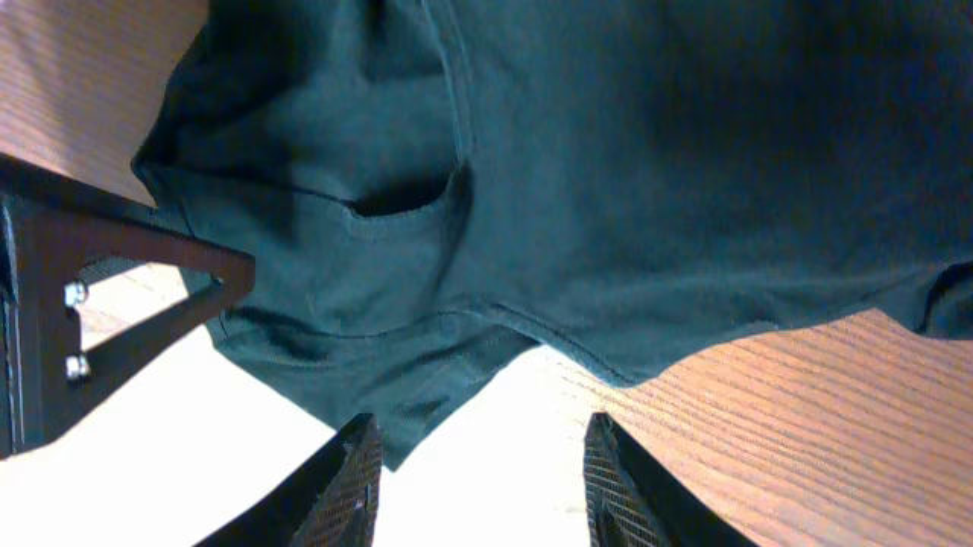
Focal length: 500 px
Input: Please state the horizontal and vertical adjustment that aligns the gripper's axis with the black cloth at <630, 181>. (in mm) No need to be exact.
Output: 52 millimetres right, 27 millimetres up
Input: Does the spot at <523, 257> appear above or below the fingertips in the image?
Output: above
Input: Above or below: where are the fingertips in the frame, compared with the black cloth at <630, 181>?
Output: below
